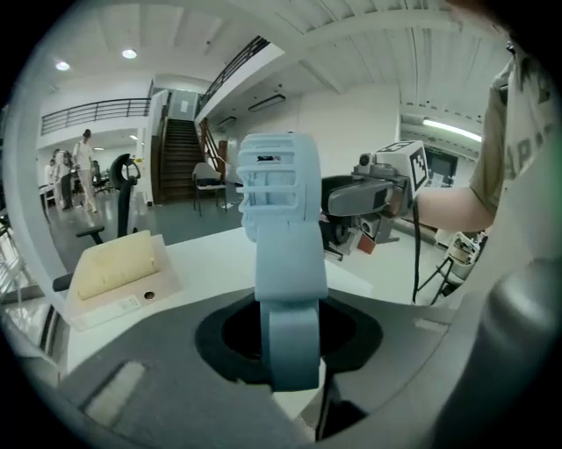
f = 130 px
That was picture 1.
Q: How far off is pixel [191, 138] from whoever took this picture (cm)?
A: Around 351 centimetres.
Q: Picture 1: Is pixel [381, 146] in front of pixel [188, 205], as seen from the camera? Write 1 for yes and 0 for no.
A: 1
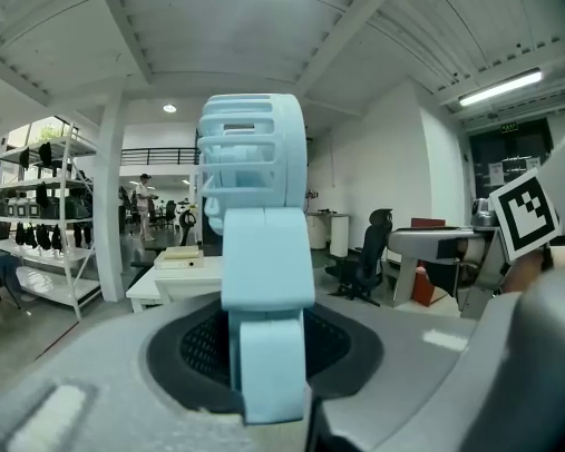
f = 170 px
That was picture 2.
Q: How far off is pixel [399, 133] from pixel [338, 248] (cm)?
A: approx 197 centimetres
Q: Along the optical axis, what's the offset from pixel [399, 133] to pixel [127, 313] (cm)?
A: Around -64 centimetres, I think.
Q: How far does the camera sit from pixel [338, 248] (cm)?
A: 280 centimetres.
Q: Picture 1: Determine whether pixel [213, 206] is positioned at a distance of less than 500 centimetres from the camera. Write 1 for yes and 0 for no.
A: 1
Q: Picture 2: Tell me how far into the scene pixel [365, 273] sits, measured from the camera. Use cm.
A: Roughly 165 centimetres from the viewpoint.
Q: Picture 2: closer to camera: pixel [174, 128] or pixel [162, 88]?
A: Pixel [162, 88] is nearer.
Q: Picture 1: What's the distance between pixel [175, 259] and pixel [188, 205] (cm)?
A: Looks like 233 centimetres.
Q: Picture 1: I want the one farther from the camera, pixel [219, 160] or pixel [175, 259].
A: Pixel [219, 160] is further.
